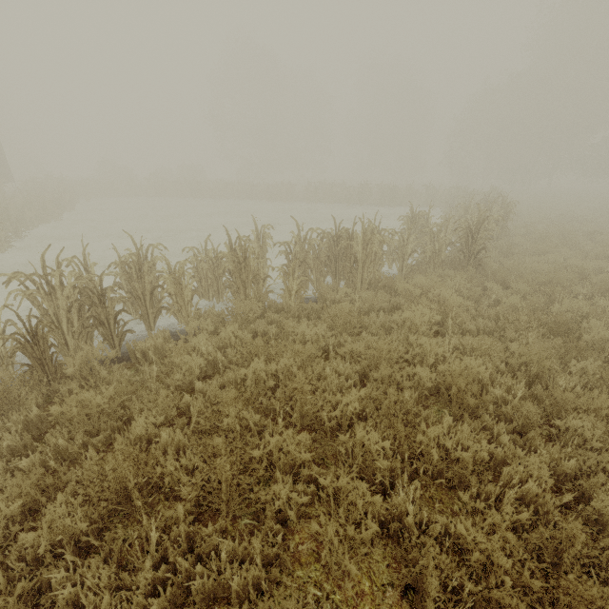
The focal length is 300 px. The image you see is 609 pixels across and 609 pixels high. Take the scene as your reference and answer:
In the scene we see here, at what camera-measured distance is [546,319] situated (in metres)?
5.57

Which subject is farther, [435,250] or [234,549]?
[435,250]

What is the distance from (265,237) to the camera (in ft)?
26.2

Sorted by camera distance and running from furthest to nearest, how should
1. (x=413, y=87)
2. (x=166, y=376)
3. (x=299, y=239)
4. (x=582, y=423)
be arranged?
(x=413, y=87), (x=299, y=239), (x=166, y=376), (x=582, y=423)

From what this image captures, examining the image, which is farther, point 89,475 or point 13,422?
point 13,422

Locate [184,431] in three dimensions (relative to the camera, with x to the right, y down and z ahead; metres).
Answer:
(-1.39, 1.47, 3.52)

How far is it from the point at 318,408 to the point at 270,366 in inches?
37.6

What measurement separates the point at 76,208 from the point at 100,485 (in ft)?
92.4

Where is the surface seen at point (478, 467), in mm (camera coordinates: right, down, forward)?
(1832, 1722, 3213)

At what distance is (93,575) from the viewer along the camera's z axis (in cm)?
230

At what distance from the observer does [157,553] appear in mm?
2650

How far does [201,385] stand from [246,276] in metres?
2.76

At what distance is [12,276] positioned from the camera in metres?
4.50

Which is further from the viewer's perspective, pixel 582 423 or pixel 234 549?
pixel 582 423

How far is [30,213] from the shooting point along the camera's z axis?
16.2 metres

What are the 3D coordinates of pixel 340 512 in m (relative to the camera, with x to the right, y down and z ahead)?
(0.30, 1.76, 2.58)

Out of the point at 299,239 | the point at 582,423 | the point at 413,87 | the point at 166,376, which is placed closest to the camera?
the point at 582,423

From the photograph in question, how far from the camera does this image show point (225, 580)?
2354mm

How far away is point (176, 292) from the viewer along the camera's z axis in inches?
225

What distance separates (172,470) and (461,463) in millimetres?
2886

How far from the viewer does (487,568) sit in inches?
95.3
